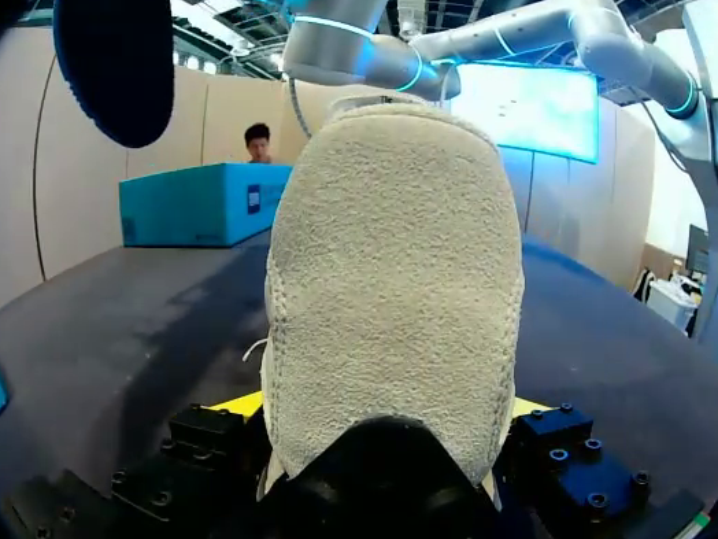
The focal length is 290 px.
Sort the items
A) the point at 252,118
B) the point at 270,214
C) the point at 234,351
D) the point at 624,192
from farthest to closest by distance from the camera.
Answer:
the point at 252,118, the point at 624,192, the point at 270,214, the point at 234,351

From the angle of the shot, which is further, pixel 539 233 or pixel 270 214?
pixel 539 233

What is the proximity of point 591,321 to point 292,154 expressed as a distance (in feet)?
9.034

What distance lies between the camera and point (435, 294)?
6.0 centimetres

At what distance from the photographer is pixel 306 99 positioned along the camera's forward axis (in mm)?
2398

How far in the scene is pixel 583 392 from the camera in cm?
13.2

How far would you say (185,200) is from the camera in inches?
16.96

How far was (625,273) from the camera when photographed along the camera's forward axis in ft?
5.965

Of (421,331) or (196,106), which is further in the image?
(196,106)

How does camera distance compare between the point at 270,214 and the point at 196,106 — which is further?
the point at 196,106

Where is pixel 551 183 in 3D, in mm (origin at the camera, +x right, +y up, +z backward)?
(1474, 695, -1819)

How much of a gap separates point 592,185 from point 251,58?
17.716 feet

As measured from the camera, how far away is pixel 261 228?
1.872 feet

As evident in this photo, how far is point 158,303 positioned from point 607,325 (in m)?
0.463

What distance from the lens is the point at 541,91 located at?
137.6 centimetres

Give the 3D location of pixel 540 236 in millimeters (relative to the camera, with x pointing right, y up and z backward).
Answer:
(1444, 280, -1986)

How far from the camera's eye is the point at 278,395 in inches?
2.45

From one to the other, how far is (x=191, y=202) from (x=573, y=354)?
21.83 inches

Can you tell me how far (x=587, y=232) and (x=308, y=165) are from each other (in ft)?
8.462

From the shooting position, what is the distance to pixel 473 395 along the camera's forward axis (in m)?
0.056

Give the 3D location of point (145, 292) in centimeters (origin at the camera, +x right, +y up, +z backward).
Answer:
(-24.6, -2.3, -26.6)

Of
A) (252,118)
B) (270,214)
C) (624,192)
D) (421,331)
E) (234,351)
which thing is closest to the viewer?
(421,331)

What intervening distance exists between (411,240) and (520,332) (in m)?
0.203
